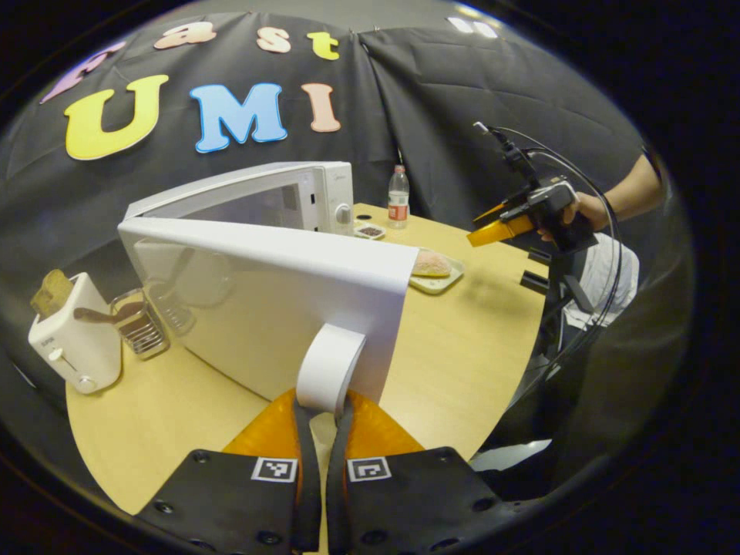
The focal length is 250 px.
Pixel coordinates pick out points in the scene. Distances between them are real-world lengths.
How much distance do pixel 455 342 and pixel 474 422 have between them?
0.532 ft

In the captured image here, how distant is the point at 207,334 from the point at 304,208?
338 millimetres

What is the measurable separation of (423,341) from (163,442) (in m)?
0.451

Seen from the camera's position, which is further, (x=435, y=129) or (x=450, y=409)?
(x=435, y=129)

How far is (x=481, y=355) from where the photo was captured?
1.201 feet

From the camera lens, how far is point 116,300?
0.267 meters

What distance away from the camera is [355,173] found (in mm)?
1091

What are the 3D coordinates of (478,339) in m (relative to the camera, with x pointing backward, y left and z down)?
(-0.397, -0.197, 0.121)

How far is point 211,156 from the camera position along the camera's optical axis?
22.42 inches

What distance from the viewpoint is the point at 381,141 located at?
108.1 centimetres

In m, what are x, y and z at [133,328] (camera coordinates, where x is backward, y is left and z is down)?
(-0.259, 0.387, 0.098)

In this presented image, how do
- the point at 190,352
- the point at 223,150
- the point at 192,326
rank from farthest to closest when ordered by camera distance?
1. the point at 223,150
2. the point at 190,352
3. the point at 192,326

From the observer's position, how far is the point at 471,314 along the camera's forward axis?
45.3 cm

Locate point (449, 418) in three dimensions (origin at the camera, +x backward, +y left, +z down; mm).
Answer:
(-270, -119, 210)

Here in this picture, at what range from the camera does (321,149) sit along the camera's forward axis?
2.970ft

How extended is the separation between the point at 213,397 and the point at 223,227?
11.99 inches

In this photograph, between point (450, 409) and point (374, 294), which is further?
point (450, 409)

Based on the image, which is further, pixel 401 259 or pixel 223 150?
pixel 223 150

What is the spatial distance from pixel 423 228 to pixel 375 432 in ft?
2.637

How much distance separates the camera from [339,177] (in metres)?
0.469

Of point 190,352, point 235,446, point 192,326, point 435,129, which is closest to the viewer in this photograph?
point 235,446

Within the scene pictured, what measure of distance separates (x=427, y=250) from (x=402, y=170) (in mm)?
298

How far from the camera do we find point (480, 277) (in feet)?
1.856
